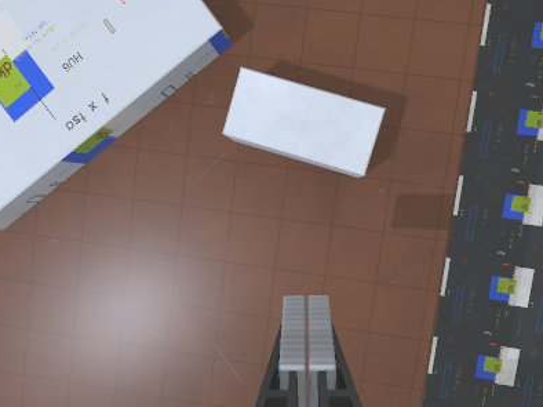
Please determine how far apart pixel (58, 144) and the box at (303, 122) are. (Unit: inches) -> About 4.5 in, straight-line.
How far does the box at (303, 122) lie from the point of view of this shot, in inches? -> About 6.6 in from the camera.
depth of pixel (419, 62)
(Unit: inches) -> It's about 7.4 in away.
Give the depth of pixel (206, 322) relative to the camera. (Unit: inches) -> Maybe 8.0 in.
